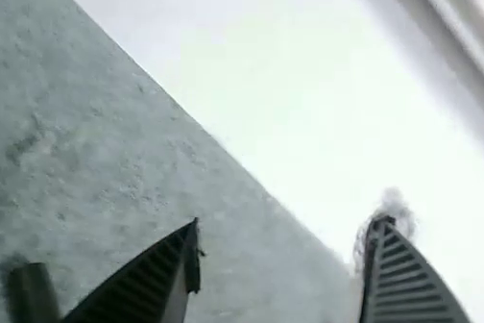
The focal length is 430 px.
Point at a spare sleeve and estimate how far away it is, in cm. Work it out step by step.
Location: (28, 298)
Opposite edges: (8, 310), (56, 299)
Size in pixels = sqrt((56 - 8)**2 + (310 - 299)**2) = 49 px
Real size ~ 2.1 cm
Distance = focal length * real size / size in pixels = 430 * 2.1 / 49 = 18.4 cm
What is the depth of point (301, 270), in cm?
42.8
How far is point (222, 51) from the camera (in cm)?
42.5
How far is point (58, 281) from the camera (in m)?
0.215
